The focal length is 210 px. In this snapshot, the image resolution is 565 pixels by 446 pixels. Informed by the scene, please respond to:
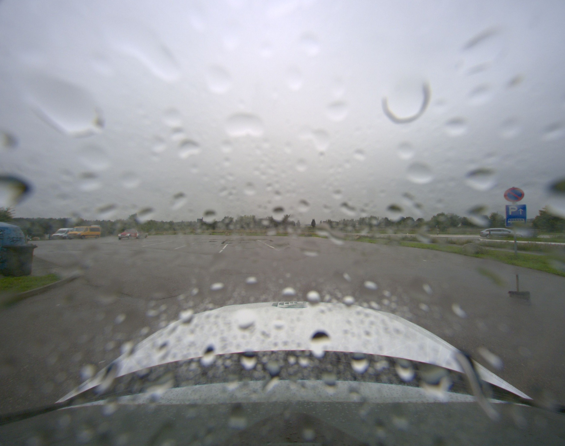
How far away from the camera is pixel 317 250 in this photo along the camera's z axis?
1348 cm

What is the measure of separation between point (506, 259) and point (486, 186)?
306 cm

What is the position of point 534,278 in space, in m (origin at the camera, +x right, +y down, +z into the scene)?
(6.55, 1.47, 5.58)

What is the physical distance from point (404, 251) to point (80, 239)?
49.3 meters

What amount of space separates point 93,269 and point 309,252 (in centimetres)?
996

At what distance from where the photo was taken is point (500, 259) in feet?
27.3

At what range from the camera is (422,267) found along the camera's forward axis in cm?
728

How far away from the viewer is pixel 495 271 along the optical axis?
6.46 m

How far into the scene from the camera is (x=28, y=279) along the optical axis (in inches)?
228

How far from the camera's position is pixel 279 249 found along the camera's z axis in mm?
14299

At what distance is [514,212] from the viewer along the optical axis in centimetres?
854

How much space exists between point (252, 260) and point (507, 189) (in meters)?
11.1

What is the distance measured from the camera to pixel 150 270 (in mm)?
7640

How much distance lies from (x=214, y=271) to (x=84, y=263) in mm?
7072

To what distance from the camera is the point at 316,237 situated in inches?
1102

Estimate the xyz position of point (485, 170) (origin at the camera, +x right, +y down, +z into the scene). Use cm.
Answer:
(850, -217, 901)

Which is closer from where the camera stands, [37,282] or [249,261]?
[37,282]

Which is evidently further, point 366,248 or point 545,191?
point 366,248

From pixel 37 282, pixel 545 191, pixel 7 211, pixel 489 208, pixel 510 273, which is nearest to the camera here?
pixel 37 282

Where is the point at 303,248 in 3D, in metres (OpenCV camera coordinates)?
(1.17, 1.84, 14.56)

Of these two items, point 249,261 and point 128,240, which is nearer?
point 249,261

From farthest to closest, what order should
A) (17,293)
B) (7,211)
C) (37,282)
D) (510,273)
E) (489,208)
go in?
(7,211)
(489,208)
(510,273)
(37,282)
(17,293)

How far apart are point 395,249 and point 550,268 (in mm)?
6367
